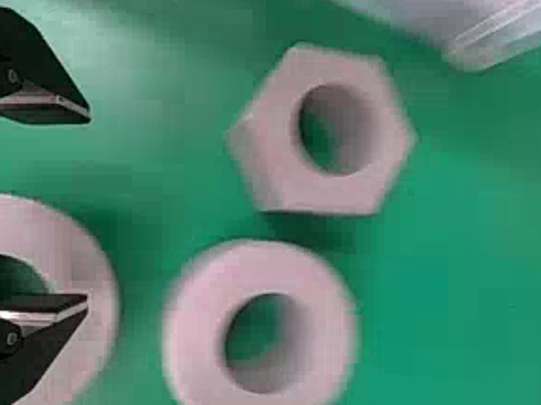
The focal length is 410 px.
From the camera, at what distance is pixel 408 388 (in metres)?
0.282

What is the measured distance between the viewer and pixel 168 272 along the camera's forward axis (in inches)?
9.38

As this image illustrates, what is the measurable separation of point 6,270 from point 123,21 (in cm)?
15.5

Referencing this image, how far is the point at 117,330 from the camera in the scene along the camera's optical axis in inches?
8.98

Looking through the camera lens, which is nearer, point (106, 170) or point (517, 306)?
point (106, 170)

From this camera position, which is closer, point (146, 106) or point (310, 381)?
point (310, 381)

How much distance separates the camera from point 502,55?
279mm

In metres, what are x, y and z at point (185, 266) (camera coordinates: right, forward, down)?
(-0.051, 0.241, 0.038)

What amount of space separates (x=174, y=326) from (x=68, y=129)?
126 millimetres

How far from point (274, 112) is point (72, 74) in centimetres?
11.8

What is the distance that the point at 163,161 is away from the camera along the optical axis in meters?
0.240

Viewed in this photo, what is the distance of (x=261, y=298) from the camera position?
25.6cm

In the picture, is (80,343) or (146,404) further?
(146,404)

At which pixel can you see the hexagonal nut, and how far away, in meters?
(266, 168), 0.208 meters

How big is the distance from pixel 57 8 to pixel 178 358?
0.665ft

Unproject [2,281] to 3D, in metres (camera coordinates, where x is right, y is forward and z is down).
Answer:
(-0.146, 0.216, 0.043)

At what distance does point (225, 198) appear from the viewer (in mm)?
250

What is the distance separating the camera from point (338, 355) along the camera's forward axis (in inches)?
8.44
